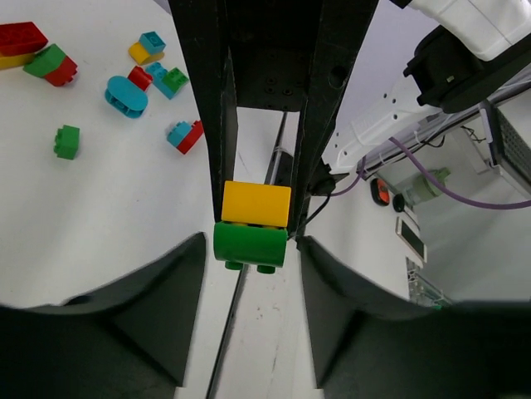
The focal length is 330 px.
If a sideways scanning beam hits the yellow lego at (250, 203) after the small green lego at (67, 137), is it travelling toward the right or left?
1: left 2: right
2: right
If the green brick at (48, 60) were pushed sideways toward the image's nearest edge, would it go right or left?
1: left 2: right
1: left
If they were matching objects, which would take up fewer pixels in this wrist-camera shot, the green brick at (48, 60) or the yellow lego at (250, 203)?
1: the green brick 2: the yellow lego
1: the green brick
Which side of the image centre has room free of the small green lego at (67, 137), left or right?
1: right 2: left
1: right
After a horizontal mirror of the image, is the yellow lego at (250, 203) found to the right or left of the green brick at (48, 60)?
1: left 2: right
1: left
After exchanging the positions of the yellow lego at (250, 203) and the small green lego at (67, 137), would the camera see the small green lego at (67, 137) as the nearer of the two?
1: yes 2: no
1: yes
